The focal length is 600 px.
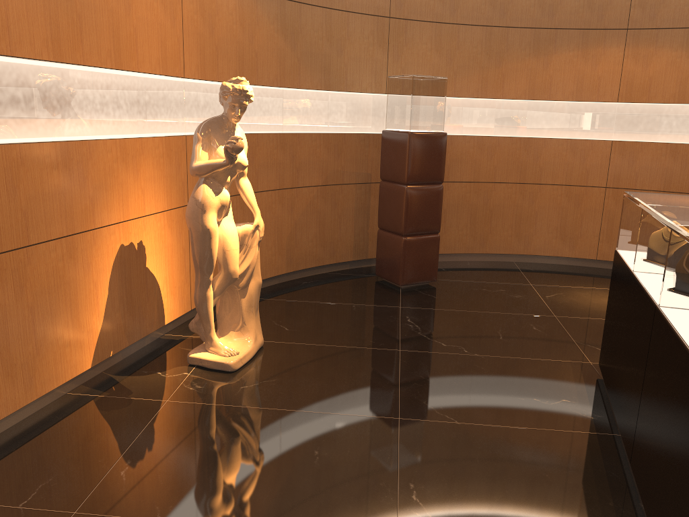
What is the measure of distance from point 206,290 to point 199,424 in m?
0.93

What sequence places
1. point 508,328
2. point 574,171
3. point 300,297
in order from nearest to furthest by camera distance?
point 508,328
point 300,297
point 574,171

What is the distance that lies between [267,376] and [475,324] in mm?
1908

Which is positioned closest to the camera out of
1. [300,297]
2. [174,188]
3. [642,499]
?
[642,499]

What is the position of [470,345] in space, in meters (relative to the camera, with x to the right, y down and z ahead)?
(0.94, 0.64, 4.43)

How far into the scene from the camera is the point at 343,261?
6363 mm

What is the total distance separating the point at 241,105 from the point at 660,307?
98.5 inches

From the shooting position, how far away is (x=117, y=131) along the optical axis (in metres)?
3.63

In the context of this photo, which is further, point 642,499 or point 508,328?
point 508,328

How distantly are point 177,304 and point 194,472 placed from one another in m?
1.92

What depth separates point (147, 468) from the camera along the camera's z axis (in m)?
2.79

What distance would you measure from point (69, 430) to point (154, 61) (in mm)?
2340

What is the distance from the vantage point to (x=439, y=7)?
20.4 feet

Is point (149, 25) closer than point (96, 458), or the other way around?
point (96, 458)

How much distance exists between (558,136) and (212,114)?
3.95m

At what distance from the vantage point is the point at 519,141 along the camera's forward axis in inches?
263

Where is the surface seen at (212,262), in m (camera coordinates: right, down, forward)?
(-0.83, 0.03, 3.75)

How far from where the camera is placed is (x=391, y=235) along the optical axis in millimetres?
5826

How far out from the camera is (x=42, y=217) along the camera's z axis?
10.2ft

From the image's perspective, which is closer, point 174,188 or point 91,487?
point 91,487

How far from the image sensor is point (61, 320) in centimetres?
332

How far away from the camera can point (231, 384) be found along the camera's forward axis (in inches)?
145

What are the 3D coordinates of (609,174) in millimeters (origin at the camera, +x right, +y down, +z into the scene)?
(2945, -937, 6619)
